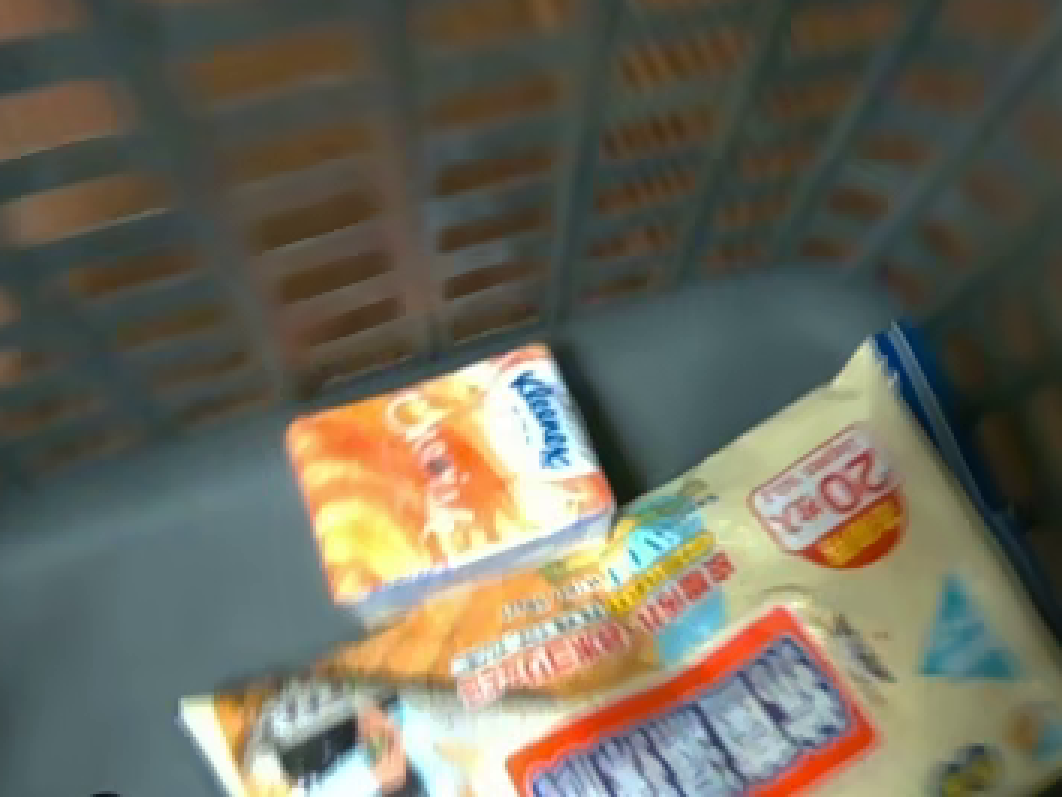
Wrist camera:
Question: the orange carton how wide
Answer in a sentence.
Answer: I'd say 7.1 centimetres.

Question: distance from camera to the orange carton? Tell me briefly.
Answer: Maybe 24.5 centimetres.

